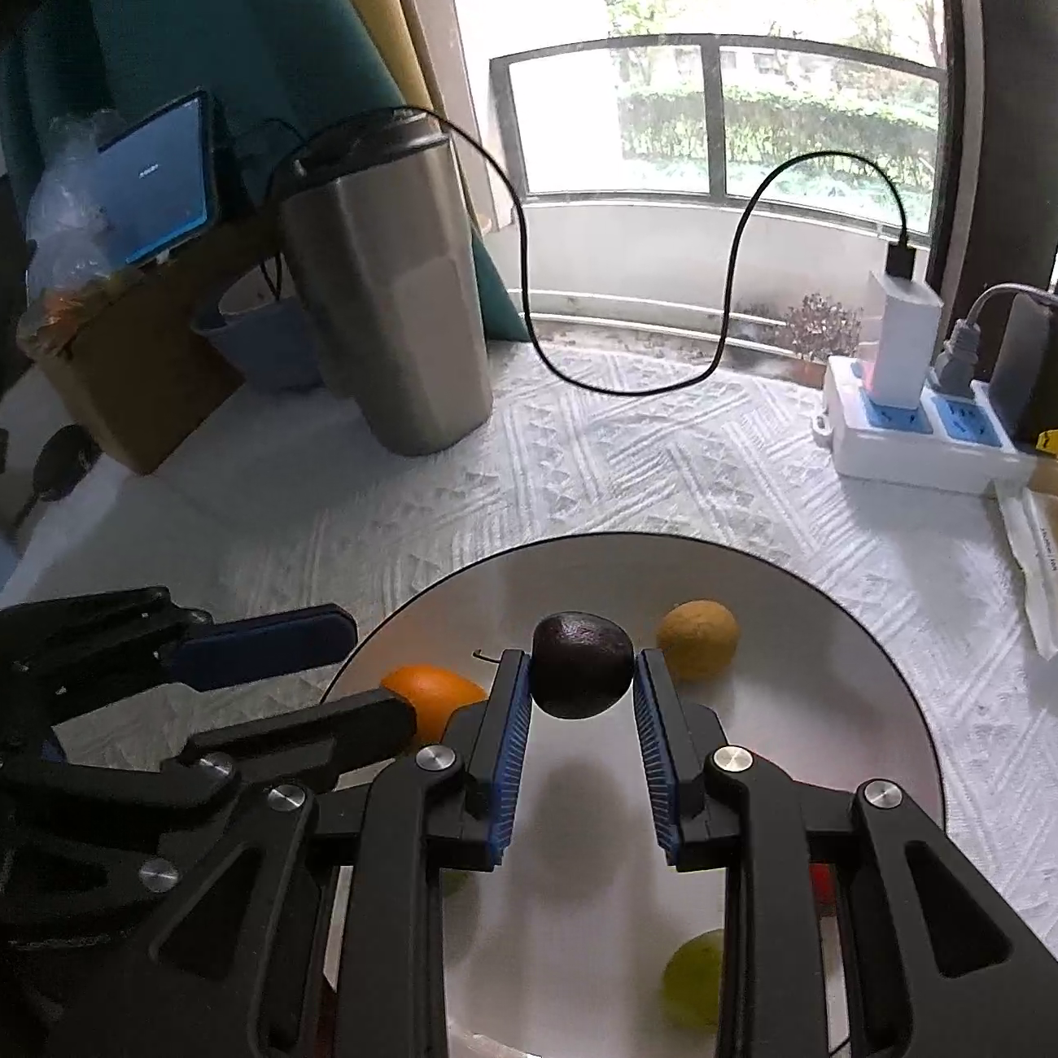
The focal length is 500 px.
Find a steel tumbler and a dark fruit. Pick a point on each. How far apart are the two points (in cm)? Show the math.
Steel tumbler: at (383, 302), depth ≈ 18.4 cm
Dark fruit: at (581, 676), depth ≈ 11.4 cm
Offset across the image ≈ 15.4 cm
Depth offset = 18.4 - 11.4 = 7.0 cm
Distance = sqrt(offset across the image^2 + depth offset^2) = sqrt(15.4^2 + 7.0^2) = 16.9 cm
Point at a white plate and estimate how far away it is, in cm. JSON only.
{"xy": [856, 692], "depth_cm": 12.4}
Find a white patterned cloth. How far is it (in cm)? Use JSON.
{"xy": [628, 473], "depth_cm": 22.5}
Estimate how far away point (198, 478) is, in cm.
26.9
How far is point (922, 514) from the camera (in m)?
0.187
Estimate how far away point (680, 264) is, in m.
1.534
